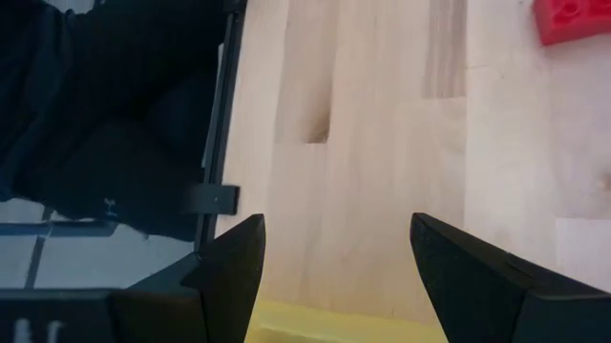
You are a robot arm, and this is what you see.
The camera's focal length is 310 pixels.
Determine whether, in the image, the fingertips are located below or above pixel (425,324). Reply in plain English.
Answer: The fingertips appear above pixel (425,324) in the image.
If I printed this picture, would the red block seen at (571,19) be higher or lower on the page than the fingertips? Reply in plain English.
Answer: In the picture, the red block seen at (571,19) appears higher than the fingertips.
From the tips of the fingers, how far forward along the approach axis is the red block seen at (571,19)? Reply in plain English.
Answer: To be level with the red block seen at (571,19), the gripper must still advance 100mm.
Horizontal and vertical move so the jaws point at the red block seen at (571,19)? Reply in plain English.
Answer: The end effector points straight at the red block seen at (571,19) after shifting 140mm right and 77mm up.
